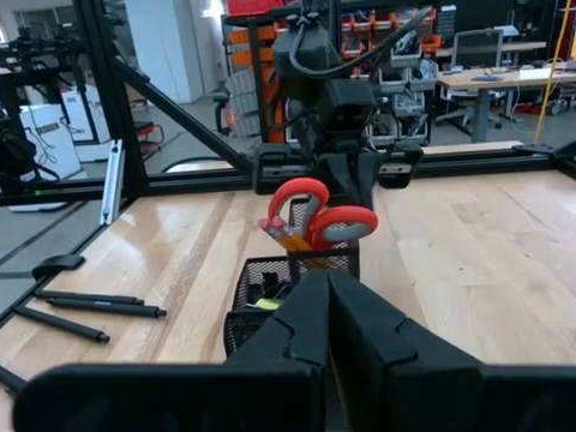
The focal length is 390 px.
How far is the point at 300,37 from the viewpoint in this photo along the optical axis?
39.8 cm

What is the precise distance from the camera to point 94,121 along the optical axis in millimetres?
3459

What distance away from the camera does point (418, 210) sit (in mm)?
545

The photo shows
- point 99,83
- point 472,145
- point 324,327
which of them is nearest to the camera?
point 324,327

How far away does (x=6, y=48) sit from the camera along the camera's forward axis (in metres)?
2.779

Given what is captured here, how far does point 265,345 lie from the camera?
2.53 inches

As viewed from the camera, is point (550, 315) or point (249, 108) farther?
point (249, 108)

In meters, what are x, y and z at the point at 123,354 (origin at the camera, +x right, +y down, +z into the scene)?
(-0.144, 0.121, 0.337)

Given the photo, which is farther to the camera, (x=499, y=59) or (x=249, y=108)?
(x=499, y=59)

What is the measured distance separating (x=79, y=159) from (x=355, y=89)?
371.7 cm

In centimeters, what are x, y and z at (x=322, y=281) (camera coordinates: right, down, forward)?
(0.8, 1.6, 9.5)

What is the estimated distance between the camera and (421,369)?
5.5 cm

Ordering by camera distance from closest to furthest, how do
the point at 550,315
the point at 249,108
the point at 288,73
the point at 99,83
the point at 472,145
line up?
the point at 550,315 < the point at 288,73 < the point at 99,83 < the point at 472,145 < the point at 249,108

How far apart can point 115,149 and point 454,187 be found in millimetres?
554

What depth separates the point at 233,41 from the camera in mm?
2713

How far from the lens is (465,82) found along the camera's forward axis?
7.356 ft

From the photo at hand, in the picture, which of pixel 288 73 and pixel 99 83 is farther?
pixel 99 83

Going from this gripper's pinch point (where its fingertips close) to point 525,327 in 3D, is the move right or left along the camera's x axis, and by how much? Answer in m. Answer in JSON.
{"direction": "right", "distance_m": 0.188}

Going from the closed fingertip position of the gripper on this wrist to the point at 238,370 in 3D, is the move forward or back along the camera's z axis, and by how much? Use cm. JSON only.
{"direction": "back", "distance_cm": 7.4}

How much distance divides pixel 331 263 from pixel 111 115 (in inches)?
21.05

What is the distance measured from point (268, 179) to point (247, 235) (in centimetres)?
13.8

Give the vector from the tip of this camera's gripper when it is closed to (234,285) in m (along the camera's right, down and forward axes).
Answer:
(-0.068, 0.055, 0.310)

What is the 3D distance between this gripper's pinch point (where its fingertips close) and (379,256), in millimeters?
351

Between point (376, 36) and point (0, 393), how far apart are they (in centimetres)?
221.3

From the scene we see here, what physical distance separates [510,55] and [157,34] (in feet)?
12.640

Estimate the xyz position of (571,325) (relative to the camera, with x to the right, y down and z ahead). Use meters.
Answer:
(0.235, 0.091, 0.320)

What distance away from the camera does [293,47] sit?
1.288 feet
